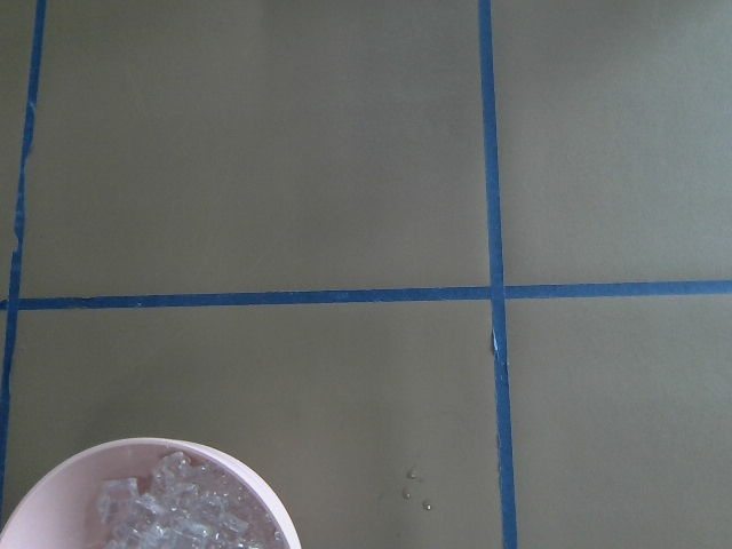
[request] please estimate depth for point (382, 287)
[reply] 41.8 cm.
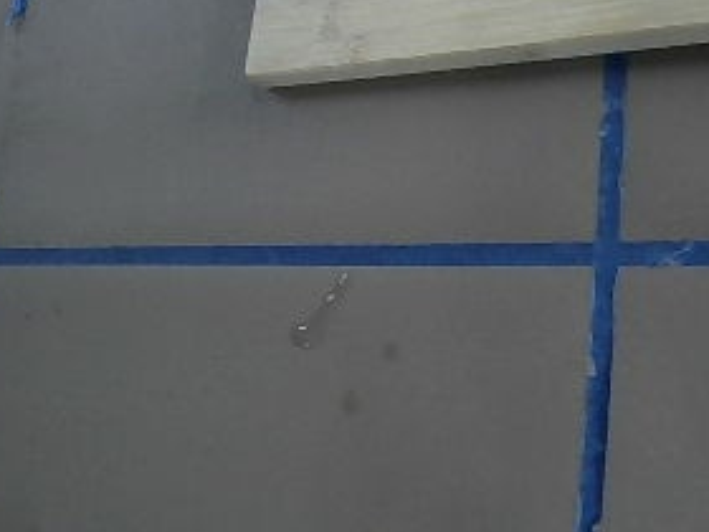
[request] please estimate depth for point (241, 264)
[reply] 57.0 cm.
